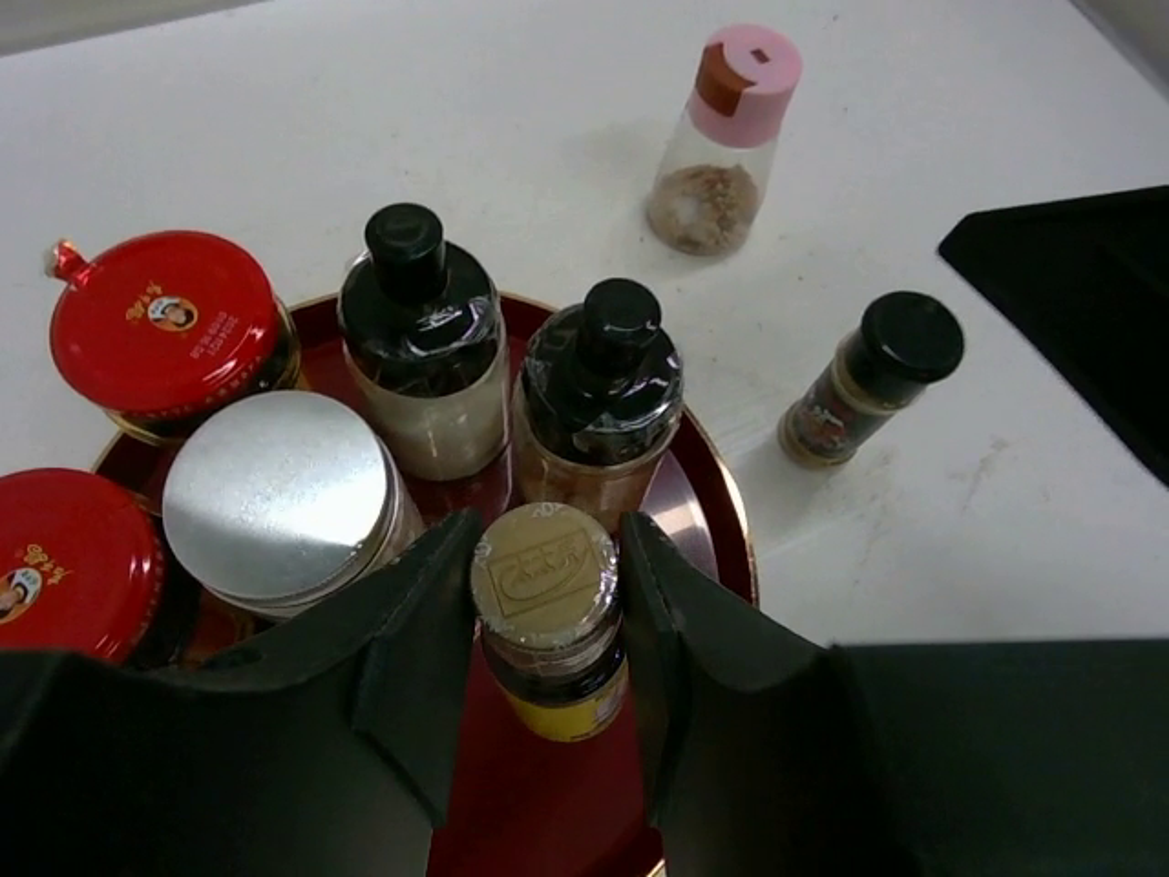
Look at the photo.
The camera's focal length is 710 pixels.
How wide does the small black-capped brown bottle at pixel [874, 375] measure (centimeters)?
approximately 3.6 cm

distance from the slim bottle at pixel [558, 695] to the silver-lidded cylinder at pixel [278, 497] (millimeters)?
approximately 91 mm

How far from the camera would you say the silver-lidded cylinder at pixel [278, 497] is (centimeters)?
approximately 18.2 cm

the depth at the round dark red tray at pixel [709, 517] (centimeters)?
approximately 34.0 cm

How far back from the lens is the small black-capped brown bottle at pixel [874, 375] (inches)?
approximately 11.0 in

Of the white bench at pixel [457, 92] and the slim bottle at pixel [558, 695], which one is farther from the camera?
the white bench

